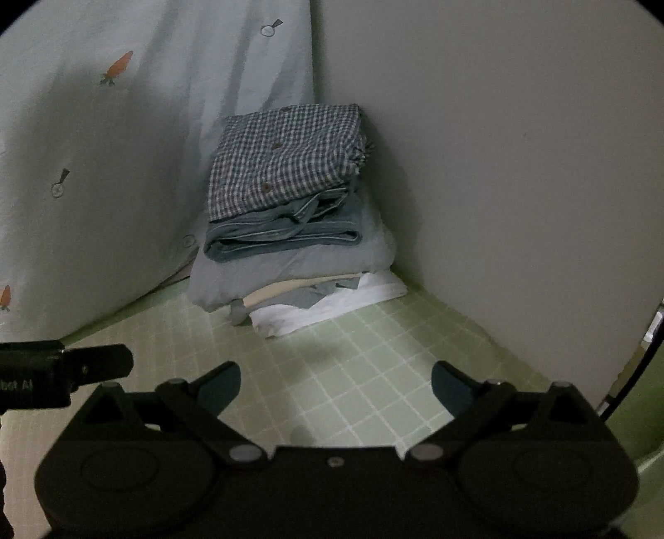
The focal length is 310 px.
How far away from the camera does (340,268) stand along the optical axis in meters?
0.421

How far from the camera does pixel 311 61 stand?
52.5 cm

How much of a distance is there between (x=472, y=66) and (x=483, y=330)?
0.397 meters

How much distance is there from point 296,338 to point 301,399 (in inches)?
4.92

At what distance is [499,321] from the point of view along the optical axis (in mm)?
431

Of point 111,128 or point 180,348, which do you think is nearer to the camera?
point 111,128

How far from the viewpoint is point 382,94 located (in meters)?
0.439

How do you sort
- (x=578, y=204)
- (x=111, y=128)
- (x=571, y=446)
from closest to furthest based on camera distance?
(x=571, y=446)
(x=578, y=204)
(x=111, y=128)

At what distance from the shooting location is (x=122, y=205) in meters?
0.369

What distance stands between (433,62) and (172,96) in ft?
1.341

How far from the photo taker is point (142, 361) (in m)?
0.487

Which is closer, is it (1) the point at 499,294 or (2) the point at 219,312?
(1) the point at 499,294

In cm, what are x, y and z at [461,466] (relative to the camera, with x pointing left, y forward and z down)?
(-2.3, 4.9, 3.4)

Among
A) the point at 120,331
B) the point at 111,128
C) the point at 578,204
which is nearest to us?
the point at 578,204

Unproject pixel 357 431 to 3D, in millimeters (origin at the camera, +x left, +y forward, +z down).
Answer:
(-23, 362, 181)

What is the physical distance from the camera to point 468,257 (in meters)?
0.443

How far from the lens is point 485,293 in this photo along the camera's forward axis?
439 millimetres

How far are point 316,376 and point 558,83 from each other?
0.490m

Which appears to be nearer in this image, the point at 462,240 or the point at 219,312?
the point at 462,240

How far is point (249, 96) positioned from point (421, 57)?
341 mm

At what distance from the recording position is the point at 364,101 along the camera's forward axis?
479mm

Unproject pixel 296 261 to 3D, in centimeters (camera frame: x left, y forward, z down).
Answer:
(5.7, 41.5, -3.7)

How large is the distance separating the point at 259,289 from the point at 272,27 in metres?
0.534
